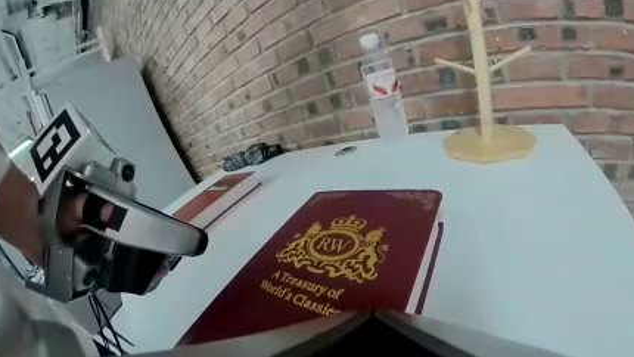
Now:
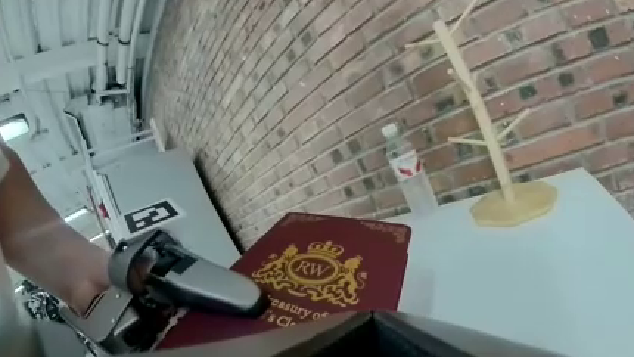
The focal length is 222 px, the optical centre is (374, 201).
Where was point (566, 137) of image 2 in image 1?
[554, 91]
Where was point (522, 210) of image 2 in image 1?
[497, 150]
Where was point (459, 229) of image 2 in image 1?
[429, 159]
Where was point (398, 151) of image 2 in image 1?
[375, 65]
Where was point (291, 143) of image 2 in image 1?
[251, 48]
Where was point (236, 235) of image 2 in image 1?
[186, 154]
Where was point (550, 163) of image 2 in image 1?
[531, 112]
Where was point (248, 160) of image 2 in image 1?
[201, 67]
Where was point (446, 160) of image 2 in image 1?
[424, 86]
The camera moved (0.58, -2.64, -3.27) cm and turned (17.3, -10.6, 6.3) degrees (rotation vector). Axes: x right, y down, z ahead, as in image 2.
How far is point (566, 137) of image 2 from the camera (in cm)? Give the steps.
Same point in image 1: (554, 91)
Lens distortion: too large to triangulate
Depth ≈ 36.9 cm
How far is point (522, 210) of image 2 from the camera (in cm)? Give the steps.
Same point in image 1: (497, 150)
Lens distortion: too large to triangulate
Depth ≈ 31.9 cm
